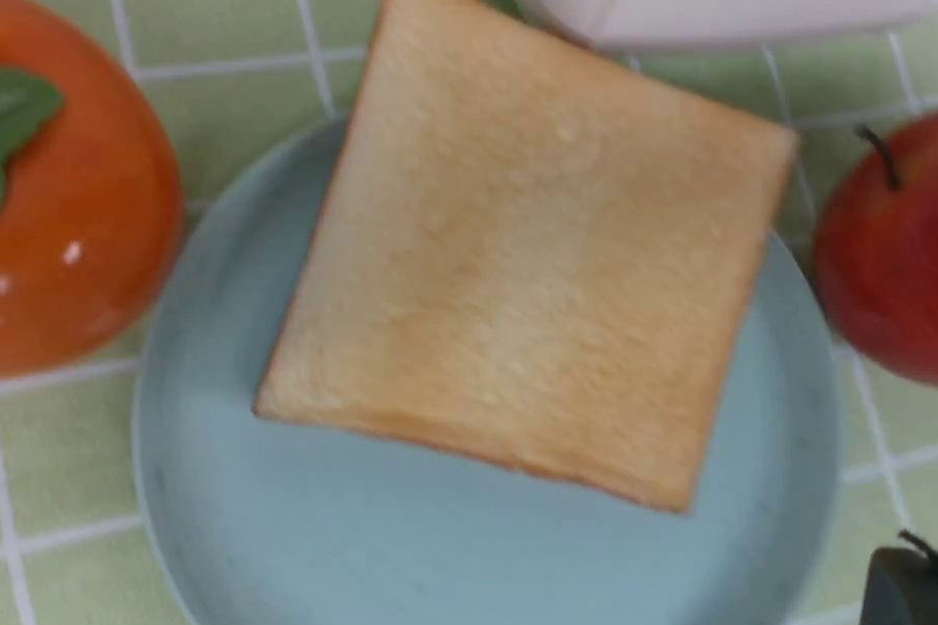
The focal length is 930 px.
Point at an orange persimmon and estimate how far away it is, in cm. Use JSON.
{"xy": [43, 193], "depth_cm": 18.9}
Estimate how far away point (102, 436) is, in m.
0.24
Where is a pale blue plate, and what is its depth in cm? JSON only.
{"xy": [436, 596], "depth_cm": 25.1}
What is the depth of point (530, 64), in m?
0.24
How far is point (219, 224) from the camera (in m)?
0.23
